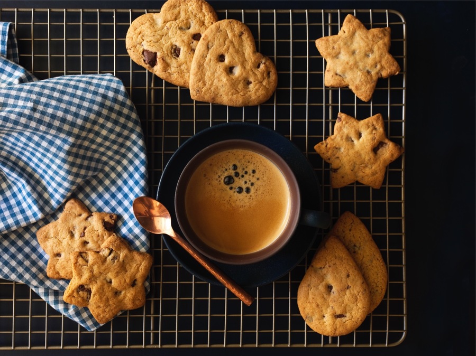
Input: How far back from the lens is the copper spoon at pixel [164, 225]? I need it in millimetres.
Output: 528 millimetres
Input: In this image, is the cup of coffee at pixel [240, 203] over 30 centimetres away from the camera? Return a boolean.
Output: true
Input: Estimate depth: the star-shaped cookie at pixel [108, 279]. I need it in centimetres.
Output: 54.2 centimetres
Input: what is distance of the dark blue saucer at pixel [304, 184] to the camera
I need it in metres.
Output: 0.531 metres
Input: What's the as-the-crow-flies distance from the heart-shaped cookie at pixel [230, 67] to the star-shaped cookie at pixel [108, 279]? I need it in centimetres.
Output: 21.2 centimetres
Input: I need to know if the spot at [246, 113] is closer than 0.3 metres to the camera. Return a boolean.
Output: false
